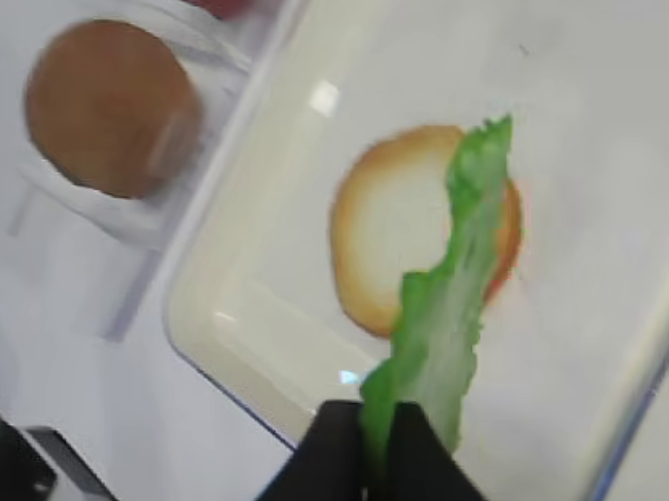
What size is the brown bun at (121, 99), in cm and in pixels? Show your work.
Actual size ~ 9.1 cm
Opposite edges: (55, 166), (170, 51)
Size in the image = sqrt((170 - 55)**2 + (166 - 51)**2) = 163 px
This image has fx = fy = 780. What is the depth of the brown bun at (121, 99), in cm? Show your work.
Distance = focal length * actual size / size in the image = 780 * 9.1 / 163 = 43.5 cm
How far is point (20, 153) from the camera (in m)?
0.615
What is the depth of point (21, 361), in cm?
54.2
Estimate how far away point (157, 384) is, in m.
0.451
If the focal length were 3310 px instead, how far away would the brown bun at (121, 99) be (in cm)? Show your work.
Distance = focal length * actual size / size in the image = 3310 * 9.1 / 163 = 184.8 cm
